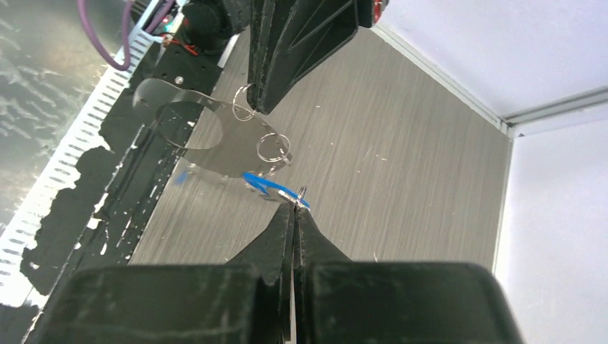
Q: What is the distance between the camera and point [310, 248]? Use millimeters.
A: Maybe 92 millimeters.
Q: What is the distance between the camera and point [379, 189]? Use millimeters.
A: Maybe 585 millimeters.
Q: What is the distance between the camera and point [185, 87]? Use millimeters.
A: Maybe 445 millimeters.
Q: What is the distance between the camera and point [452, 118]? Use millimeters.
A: Maybe 711 millimeters.
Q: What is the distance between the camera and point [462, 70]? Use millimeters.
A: Maybe 764 millimeters.
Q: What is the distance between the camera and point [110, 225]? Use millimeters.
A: Maybe 383 millimeters.
